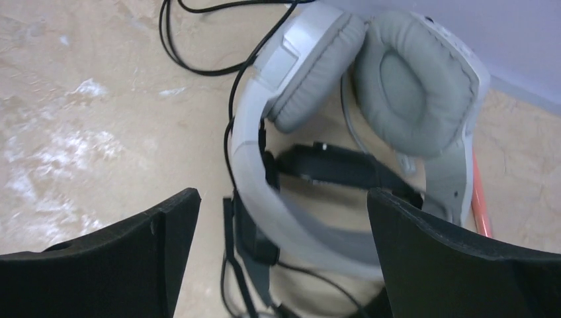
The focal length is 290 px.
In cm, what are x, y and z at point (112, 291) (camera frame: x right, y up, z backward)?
(-4.6, -3.4, -7.5)

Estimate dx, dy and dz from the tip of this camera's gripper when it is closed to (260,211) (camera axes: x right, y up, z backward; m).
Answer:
(-0.013, -0.012, -0.017)

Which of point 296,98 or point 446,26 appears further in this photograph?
point 446,26

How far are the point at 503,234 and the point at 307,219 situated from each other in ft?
0.816

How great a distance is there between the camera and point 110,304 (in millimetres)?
74

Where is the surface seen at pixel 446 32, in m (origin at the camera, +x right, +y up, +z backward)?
(0.115, 0.094, -0.203)

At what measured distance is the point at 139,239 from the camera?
88 mm

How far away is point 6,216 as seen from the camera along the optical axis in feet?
0.797

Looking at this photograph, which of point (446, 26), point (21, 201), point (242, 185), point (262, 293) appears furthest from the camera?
point (446, 26)

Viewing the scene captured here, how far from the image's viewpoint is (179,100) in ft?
0.853

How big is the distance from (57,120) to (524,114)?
455mm

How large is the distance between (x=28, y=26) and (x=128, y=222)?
265 millimetres

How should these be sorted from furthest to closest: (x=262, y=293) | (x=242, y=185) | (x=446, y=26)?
(x=446, y=26) > (x=262, y=293) > (x=242, y=185)

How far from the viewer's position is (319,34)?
17.3cm

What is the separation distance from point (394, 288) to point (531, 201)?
28.5cm

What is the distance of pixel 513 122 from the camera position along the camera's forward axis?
298 millimetres

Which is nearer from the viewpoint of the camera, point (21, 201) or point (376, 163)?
point (376, 163)

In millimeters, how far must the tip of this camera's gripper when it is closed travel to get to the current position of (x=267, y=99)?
61

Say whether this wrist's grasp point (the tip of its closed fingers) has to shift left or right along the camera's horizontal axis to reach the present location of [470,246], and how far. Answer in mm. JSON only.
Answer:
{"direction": "right", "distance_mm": 49}

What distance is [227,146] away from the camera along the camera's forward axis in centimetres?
26.3

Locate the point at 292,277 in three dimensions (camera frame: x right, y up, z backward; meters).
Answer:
(0.006, -0.106, -0.270)

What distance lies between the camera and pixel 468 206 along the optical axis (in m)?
0.212

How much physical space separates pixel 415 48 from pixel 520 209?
8.75 inches

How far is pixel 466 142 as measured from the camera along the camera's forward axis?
213mm

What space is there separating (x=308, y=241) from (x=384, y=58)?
16.4 centimetres

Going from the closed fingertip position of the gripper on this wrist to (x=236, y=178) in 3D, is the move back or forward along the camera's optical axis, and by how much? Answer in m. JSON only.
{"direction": "forward", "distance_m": 0.026}

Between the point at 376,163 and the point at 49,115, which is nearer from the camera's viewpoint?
the point at 376,163
